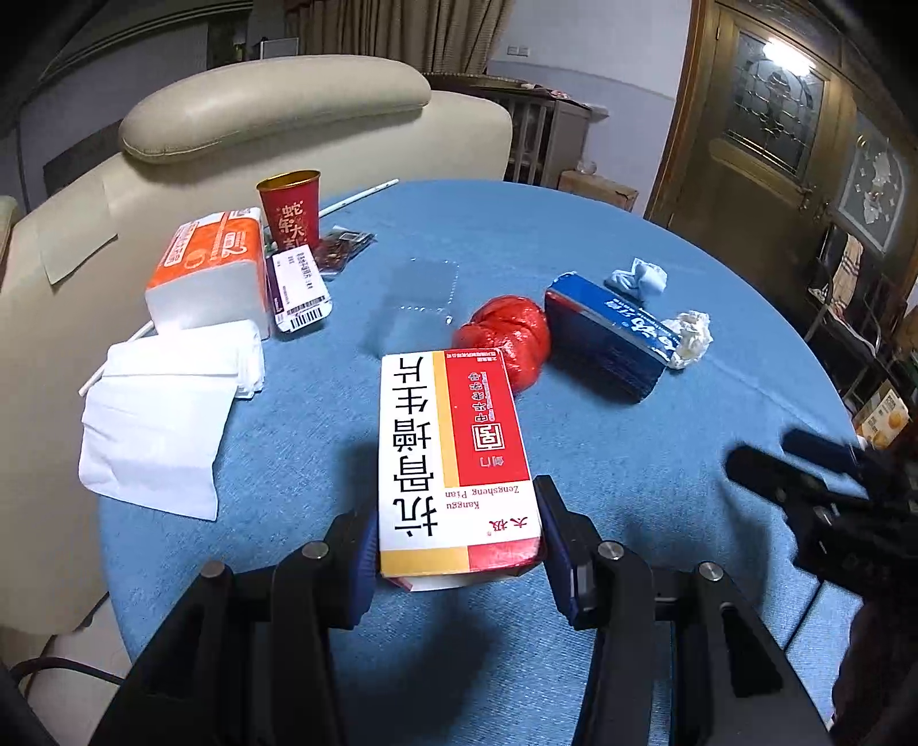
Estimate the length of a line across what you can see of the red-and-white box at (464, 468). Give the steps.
True size ≈ 4.6 cm
Edges: (378, 473), (527, 465)
Apparent size = √((527 − 378)² + (473 − 465)²) = 149 px
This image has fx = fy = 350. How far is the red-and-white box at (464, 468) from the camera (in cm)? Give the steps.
Distance = focal length × true size / apparent size = 350 × 4.6 / 149 = 10.8 cm
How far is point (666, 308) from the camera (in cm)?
32.4
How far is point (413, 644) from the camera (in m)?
0.122
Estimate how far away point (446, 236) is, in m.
0.379
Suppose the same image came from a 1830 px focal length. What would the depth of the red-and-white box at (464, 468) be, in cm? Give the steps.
Distance = focal length × true size / apparent size = 1830 × 4.6 / 149 = 56.5 cm
